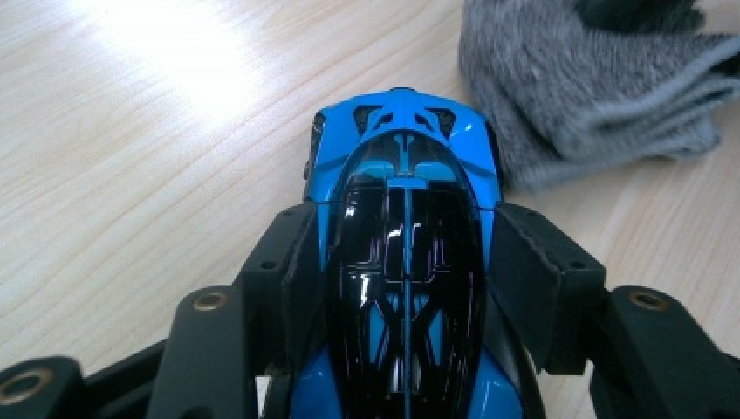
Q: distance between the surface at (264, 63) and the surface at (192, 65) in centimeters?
About 3.6 cm.
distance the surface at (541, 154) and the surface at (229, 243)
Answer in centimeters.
That's roughly 12.0 cm.
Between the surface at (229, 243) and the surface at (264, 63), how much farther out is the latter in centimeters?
5.2 cm, approximately.
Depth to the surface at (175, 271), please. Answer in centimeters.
Looks like 13.3 cm.
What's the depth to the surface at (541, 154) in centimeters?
Close to 14.1 cm.
